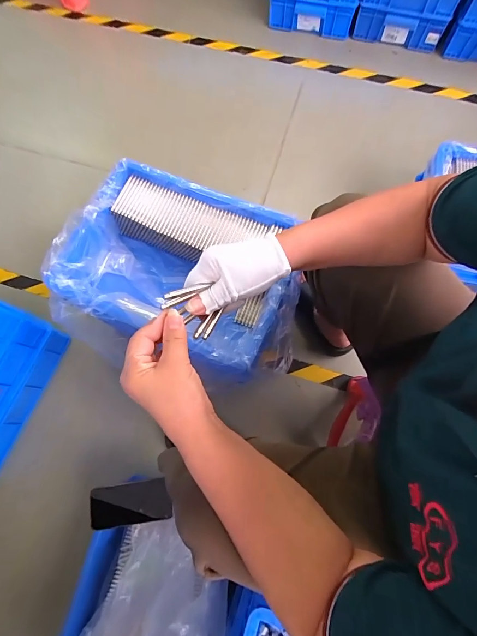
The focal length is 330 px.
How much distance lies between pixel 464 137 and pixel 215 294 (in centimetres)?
126.9

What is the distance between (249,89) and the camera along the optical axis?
46.19 inches

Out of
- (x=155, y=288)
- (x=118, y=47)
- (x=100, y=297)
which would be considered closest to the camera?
(x=100, y=297)

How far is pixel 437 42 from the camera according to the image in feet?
3.593

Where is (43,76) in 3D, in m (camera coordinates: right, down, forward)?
(-0.718, -0.889, 1.201)

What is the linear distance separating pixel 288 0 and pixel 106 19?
2.102 ft

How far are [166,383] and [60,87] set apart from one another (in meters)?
1.440

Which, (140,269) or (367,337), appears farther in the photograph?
(140,269)

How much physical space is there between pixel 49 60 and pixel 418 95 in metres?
1.299

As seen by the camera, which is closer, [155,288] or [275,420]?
[155,288]

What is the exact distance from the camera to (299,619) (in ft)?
0.866

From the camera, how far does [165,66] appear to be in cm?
117.2

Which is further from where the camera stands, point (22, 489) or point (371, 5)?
point (371, 5)

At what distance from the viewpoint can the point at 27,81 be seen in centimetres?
119.4

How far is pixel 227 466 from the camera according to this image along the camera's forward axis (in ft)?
0.959

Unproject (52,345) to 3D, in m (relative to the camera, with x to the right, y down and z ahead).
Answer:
(-0.457, 0.066, 0.803)

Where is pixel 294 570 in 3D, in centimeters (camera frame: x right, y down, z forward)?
(4.6, 20.6, 26.6)

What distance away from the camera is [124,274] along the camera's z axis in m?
0.703

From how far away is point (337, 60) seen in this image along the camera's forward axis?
116.4 centimetres

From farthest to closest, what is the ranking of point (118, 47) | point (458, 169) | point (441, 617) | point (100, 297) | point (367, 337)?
1. point (118, 47)
2. point (458, 169)
3. point (100, 297)
4. point (367, 337)
5. point (441, 617)

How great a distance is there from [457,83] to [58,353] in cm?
162.1

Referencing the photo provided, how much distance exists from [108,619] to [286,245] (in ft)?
2.354

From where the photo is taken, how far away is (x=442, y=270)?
42.3 centimetres
